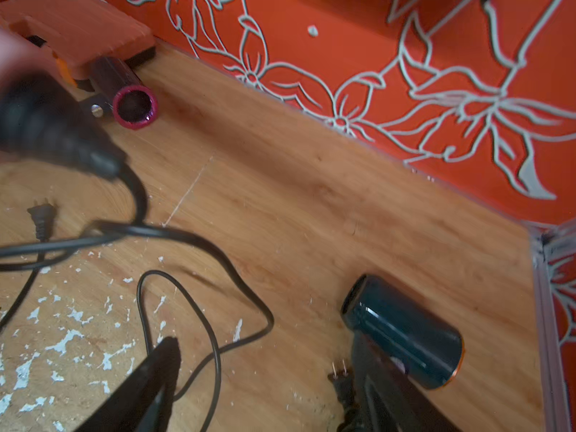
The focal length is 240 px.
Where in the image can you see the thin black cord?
[172,233]

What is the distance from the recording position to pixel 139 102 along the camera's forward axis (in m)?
0.41

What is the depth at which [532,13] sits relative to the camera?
1.099ft

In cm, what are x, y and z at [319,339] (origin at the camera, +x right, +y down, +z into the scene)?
(3.8, 14.6, 31.6)

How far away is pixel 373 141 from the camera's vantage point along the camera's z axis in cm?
54.4

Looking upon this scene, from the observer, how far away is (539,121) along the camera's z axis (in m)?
0.41

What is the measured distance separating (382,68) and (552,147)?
0.29 metres

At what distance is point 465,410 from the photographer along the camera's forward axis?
31.6 centimetres

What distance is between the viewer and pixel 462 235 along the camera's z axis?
453 mm

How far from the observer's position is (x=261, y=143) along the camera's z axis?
466mm

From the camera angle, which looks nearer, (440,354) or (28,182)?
(440,354)

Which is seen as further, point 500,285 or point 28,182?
point 500,285

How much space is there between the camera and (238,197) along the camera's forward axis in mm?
393

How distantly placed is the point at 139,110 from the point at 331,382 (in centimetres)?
49.8

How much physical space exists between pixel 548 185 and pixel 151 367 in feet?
2.10

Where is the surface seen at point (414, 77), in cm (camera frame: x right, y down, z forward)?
(21.6, -22.3, 43.5)

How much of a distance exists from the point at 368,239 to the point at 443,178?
0.829 feet

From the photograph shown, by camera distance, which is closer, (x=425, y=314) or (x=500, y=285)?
(x=425, y=314)
